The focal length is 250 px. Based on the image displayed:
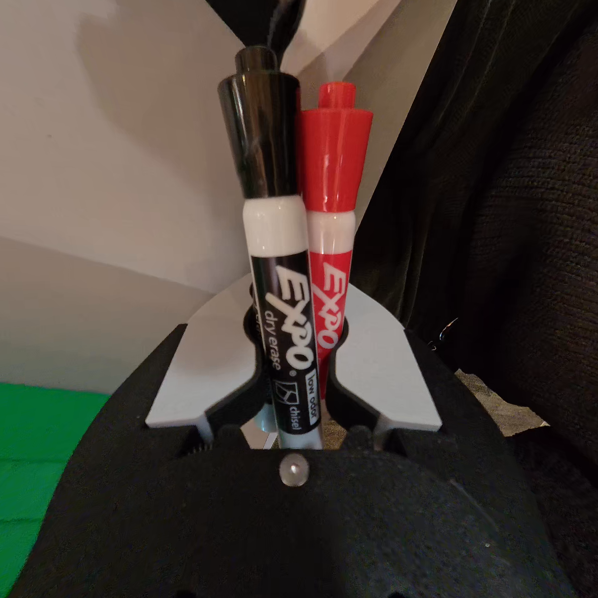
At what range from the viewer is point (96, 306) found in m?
0.144

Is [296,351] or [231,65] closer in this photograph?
[296,351]

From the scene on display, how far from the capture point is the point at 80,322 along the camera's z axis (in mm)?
145

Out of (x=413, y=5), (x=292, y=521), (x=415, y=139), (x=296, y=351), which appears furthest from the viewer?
(x=415, y=139)

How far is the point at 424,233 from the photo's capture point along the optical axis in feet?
0.791

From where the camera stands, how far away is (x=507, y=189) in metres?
0.188

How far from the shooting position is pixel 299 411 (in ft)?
0.279

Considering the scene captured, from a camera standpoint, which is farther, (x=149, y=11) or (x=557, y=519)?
(x=557, y=519)

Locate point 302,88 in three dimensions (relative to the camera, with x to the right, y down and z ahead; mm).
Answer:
(1, -68, 81)

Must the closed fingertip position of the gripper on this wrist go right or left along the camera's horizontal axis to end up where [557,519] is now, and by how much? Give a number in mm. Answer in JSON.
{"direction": "right", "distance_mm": 168}

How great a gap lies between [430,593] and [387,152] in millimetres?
176

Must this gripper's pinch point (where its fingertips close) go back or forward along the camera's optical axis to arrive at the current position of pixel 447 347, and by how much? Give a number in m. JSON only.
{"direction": "forward", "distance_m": 0.154}

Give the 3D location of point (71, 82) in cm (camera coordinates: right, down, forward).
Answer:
(-9.8, -9.3, 10.7)

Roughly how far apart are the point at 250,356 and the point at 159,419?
2.9 centimetres

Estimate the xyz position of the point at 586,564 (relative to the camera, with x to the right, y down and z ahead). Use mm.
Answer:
(166, 153, 145)

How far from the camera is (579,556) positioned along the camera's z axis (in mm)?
148

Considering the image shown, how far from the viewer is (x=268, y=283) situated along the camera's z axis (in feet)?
0.221

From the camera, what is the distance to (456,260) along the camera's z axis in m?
0.243

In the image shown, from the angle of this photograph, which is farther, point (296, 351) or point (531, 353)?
point (531, 353)

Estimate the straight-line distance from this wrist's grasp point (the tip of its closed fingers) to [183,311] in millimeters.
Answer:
74

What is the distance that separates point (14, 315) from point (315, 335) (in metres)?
0.168

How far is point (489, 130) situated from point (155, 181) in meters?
0.250

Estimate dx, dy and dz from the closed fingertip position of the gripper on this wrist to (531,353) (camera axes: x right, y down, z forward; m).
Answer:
(0.182, 0.051, 0.050)

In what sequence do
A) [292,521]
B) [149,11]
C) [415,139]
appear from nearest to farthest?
[292,521] → [149,11] → [415,139]

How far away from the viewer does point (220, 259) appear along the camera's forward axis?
0.151 metres

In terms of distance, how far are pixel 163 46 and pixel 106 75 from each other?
28 millimetres

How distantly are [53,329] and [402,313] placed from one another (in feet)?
0.943
